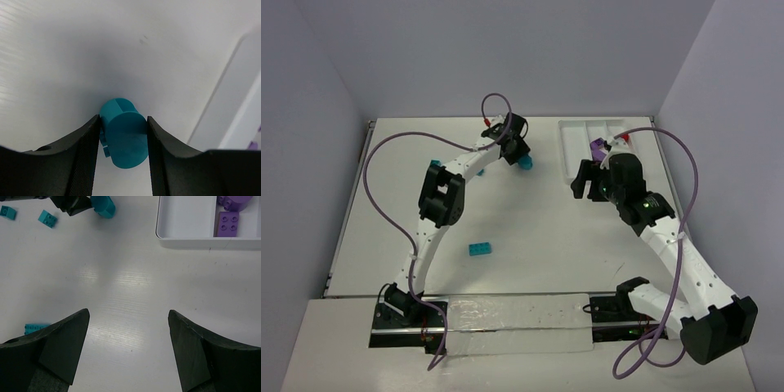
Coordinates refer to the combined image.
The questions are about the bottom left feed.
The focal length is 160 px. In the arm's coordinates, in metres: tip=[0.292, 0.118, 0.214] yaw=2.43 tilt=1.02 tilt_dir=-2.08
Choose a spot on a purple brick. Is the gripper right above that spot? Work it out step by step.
Purple brick: pixel (227, 223)
Spot straight below the gripper: (160, 312)
Gap right in the picture: about 0.130 m
Gap up in the picture: about 0.162 m
Picture right, in the arm's axes = (cos(yaw), sin(yaw)) = (cos(2.43), sin(2.43)) = (-0.757, 0.653)
Picture up, in the arm's axes = (-sin(yaw), cos(yaw)) = (-0.653, -0.757)
Move = gap right * picture right + gap up * picture up = 0.130 * (-0.757, 0.653) + 0.162 * (-0.653, -0.757) = (-0.204, -0.038) m
Goal = tip + move = (0.292, 0.118) + (-0.204, -0.038) = (0.088, 0.080) m
Distance to move = sqrt((-0.204)^2 + (-0.038)^2) = 0.208 m
Lined up (within 0.02 m)? 0.208 >= 0.02, so no
